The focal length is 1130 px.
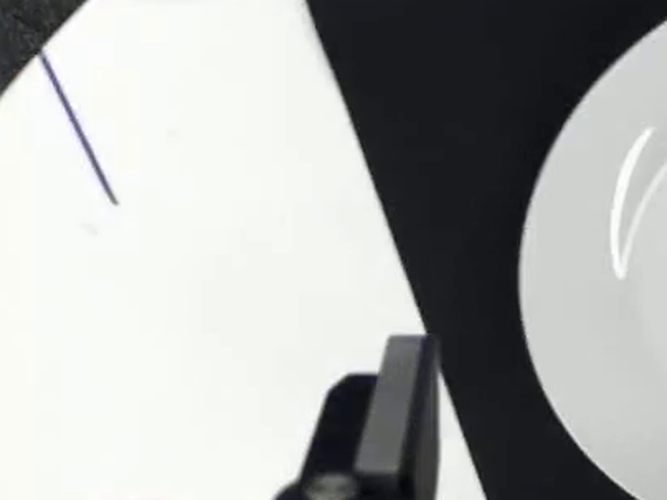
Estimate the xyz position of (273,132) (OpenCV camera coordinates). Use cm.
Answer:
(-2.2, -4.6, 44.7)

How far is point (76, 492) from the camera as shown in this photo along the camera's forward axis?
535 mm

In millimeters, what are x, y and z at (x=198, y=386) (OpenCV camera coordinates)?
(-55, 59, 500)

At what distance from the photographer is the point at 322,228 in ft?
1.506

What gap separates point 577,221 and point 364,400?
294mm

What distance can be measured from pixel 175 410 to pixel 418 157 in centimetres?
16.1

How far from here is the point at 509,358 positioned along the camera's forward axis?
0.463 m

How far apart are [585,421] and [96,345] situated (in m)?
0.209

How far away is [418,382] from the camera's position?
14.4 centimetres

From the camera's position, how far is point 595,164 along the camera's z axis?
408 millimetres

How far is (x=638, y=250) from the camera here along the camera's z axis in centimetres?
42.4

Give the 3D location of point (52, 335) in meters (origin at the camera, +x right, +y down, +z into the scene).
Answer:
(-0.116, 0.036, 0.505)

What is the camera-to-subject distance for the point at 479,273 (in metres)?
0.451

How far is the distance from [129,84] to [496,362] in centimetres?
18.2

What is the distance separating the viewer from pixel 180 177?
463 mm

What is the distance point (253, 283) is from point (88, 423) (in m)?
0.106

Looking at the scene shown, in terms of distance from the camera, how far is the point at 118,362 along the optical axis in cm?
50.4
